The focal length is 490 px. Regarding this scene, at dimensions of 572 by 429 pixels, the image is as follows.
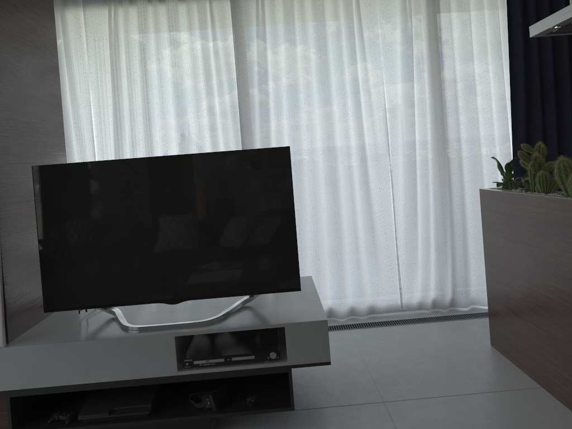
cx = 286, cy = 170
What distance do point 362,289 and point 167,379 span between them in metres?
1.90

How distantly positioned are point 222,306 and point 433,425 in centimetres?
113

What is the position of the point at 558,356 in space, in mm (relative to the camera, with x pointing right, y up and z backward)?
(1262, -863, -2286)

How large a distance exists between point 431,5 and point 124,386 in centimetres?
323

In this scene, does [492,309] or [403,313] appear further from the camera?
[403,313]

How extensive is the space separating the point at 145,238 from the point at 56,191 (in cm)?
48

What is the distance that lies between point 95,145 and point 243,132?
3.66ft

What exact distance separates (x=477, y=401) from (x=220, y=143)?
7.76 feet

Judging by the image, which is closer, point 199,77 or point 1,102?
point 1,102

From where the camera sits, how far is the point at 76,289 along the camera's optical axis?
7.73ft

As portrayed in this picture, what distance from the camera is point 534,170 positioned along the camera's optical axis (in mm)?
2466

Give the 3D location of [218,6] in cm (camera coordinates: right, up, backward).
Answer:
(-51, 123, -371)

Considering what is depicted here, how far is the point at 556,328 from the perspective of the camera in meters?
2.29

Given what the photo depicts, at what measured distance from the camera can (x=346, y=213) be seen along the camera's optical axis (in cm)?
376

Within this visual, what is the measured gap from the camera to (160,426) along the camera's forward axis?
2.22 m

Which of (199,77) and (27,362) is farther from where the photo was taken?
(199,77)

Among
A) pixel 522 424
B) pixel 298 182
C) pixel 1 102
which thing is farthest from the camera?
pixel 298 182

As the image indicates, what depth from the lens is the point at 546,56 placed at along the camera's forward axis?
12.1ft

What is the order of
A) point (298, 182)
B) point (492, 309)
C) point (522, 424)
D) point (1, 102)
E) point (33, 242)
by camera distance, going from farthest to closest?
point (298, 182)
point (492, 309)
point (33, 242)
point (1, 102)
point (522, 424)

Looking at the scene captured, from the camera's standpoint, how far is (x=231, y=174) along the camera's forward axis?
2.37m

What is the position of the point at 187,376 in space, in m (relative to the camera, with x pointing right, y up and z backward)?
(-0.43, -0.90, -2.17)

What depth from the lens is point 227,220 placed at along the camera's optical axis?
2.37m

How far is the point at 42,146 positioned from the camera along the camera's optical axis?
2673 millimetres
